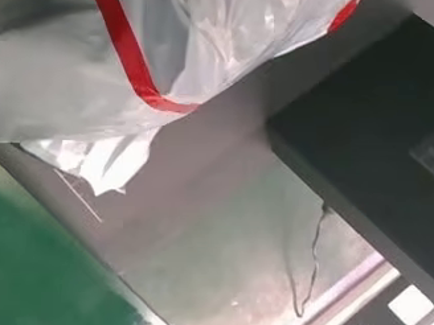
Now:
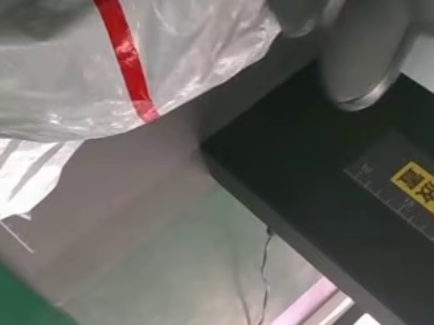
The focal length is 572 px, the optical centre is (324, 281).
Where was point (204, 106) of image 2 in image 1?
[267, 82]
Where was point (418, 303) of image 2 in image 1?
out of view
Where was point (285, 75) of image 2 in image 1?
[352, 53]
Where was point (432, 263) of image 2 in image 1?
out of view
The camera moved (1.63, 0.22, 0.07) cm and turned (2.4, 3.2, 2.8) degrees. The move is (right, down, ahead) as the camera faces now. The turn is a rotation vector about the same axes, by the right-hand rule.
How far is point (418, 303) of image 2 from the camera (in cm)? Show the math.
Same point in image 1: out of view, so can't triangulate
Depth by eye ~ 30.6 cm
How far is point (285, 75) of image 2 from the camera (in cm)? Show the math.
Same point in image 1: (352, 53)
Lens distortion: small
Without the rotation = (352, 53) rotated by (-2.4, -3.2, -2.8) degrees = (309, 80)
Parallax in x = 309 - 285 = 24 px
Pixels from centre = 309 - 324 = -15 px
Depth = (focal length * move right - pixels from centre * move ahead) / parallax = (572 * 1.63 - (-15) * 0.07) / 24 = (932.36 - (-1.05)) / 24 = 933.41 / 24 = 38.9 cm
